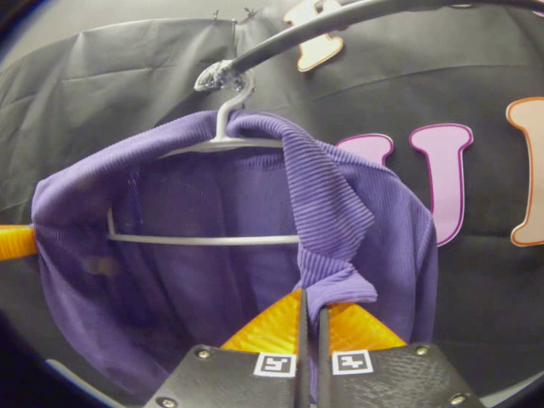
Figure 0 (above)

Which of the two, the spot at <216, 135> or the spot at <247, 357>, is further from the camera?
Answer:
I think the spot at <216, 135>.
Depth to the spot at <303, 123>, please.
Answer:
The spot at <303, 123> sits about 0.578m away.
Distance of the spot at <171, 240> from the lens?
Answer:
0.172m from the camera.
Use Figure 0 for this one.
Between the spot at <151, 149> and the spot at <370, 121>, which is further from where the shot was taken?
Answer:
That would be the spot at <370, 121>.
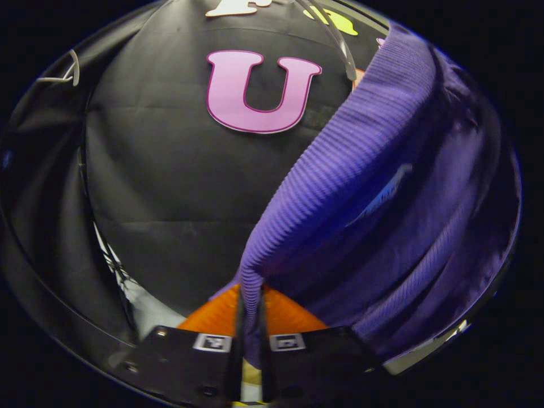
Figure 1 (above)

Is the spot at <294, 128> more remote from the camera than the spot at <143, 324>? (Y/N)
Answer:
N
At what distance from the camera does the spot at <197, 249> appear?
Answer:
That's 0.506m.
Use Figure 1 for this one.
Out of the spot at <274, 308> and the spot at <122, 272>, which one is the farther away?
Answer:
The spot at <122, 272> is further.
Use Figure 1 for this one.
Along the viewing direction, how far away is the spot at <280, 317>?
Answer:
0.084m or so.
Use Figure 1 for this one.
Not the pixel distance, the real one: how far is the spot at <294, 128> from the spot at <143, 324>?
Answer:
Roughly 1.122m in a straight line.
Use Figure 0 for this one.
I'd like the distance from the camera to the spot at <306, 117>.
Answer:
Maybe 0.566m.
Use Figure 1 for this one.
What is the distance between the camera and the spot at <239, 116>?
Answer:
It's roughly 0.406m from the lens.
